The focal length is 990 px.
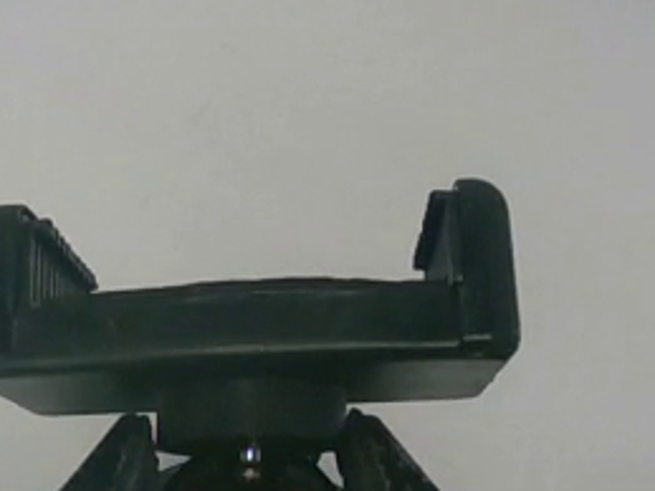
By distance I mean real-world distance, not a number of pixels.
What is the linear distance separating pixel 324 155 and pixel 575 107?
99mm

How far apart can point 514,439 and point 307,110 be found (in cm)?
14.3

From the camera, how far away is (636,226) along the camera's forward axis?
0.36 metres

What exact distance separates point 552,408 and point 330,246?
9.4 cm

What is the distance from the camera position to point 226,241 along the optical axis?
0.35 metres

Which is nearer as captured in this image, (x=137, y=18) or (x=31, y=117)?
(x=31, y=117)

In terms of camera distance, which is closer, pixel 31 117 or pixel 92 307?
pixel 92 307

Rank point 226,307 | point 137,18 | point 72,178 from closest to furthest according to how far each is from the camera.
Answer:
point 226,307 → point 72,178 → point 137,18

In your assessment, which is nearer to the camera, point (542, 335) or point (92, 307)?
point (92, 307)

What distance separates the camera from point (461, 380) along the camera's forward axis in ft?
0.46

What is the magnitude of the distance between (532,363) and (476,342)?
0.701 feet

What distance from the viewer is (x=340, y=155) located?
14.50 inches

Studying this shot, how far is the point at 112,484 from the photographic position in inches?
4.33

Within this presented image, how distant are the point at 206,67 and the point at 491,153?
11.3 centimetres

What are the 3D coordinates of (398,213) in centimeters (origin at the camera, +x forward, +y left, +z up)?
(35.9, -2.5, 1.1)

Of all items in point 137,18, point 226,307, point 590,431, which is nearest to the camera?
point 226,307

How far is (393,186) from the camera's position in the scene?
1.195ft

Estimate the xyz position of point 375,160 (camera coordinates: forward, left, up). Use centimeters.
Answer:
(36.9, -1.7, 3.1)

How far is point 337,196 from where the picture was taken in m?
0.36

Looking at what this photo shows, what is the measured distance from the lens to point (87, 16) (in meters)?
0.39

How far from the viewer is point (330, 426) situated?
134 mm

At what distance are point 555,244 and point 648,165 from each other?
0.05m

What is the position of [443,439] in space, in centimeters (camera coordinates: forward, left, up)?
(32.1, -3.8, -6.3)
